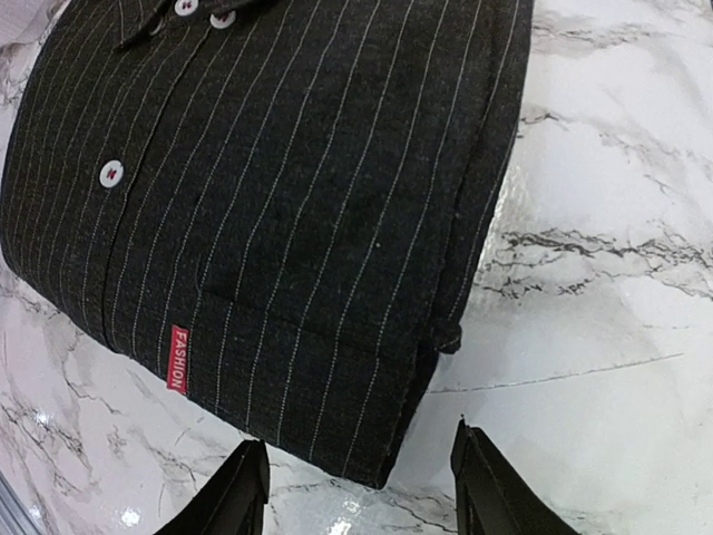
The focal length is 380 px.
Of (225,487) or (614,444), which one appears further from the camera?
(614,444)

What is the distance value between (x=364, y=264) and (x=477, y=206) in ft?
0.124

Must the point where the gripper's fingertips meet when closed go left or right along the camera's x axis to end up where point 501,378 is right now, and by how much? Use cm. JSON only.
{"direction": "right", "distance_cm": 5.1}

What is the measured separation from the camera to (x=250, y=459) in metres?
0.079

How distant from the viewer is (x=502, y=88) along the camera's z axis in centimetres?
11.3

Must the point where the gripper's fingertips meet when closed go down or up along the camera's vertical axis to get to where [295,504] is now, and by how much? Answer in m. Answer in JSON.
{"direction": "down", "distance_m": 0.044}

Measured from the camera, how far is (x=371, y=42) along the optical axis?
0.375 ft

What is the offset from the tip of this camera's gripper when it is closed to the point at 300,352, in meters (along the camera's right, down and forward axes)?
(-0.014, -0.027, 0.011)

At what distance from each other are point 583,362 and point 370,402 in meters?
0.075

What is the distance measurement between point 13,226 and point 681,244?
30.4 cm

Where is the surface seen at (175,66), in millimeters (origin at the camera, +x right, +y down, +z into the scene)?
(-70, -80, 131)

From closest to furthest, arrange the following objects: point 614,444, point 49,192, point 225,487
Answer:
point 225,487, point 614,444, point 49,192

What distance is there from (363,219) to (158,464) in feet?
0.498

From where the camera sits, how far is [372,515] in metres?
0.124

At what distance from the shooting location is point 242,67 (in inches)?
4.89

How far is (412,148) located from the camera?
0.111 metres

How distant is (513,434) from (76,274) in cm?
17.3

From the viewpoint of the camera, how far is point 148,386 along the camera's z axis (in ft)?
0.521

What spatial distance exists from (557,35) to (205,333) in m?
0.180

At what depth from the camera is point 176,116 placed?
4.98 inches

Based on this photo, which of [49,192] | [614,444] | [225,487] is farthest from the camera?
[49,192]

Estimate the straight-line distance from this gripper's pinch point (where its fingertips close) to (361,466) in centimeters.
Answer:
1.3

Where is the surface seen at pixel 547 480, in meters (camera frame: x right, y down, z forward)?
(0.071, 0.076, 0.108)

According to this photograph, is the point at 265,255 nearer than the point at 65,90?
Yes

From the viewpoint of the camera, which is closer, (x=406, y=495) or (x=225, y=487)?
(x=225, y=487)

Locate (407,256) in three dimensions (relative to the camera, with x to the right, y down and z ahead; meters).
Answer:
(0.016, -0.002, 0.105)

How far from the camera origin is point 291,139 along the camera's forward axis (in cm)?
11.6
